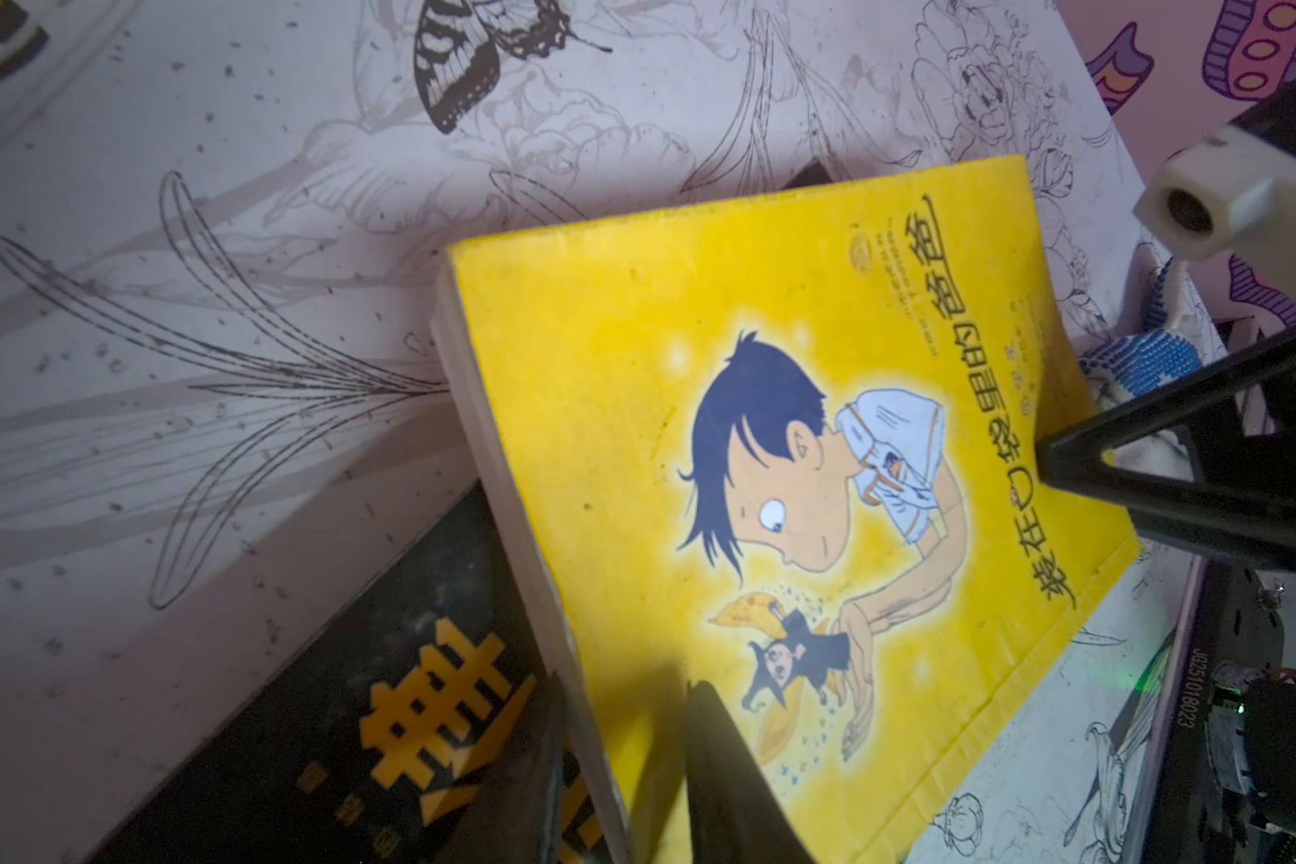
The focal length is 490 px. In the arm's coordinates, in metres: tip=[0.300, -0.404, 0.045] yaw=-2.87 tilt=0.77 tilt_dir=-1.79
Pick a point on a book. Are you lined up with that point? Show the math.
Book: at (760, 388)
Going straight down, the gripper lands at: (618, 713)
Error right in the image ≈ 0.030 m
Error up in the image ≈ 0.061 m
Image right, in the arm's axes = (cos(yaw), sin(yaw)) = (cos(-2.87), sin(-2.87)) = (-0.963, -0.268)
Image up, in the arm's axes = (-sin(yaw), cos(yaw)) = (0.268, -0.963)
Move = error right × image right + error up × image up = 0.030 × (-0.963, -0.268) + 0.061 × (0.268, -0.963) = (-0.013, -0.067) m
Goal = tip + move = (0.300, -0.404) + (-0.013, -0.067) = (0.287, -0.471) m
Distance to move = √((-0.013)² + (-0.067)²) = 0.068 m
Lined up (within 0.02 m)? 0.068 ≥ 0.02, so no
